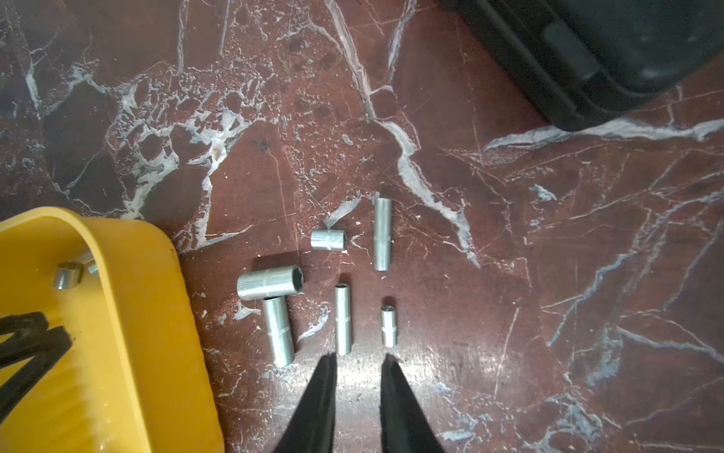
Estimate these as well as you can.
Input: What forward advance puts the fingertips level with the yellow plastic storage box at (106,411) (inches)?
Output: 3.0
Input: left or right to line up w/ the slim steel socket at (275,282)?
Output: left
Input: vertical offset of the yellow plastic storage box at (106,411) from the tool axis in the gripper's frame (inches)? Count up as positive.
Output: -6.7
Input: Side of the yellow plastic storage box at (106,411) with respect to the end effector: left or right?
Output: left
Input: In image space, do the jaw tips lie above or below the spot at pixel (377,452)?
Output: Above
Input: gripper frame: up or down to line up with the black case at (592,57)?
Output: up
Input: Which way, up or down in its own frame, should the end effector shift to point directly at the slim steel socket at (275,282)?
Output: down
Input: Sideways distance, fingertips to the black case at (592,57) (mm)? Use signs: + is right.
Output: 99
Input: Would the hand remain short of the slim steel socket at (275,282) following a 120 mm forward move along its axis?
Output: No
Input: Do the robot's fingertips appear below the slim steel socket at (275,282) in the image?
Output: Yes
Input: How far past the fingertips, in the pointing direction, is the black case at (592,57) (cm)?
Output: 6.4
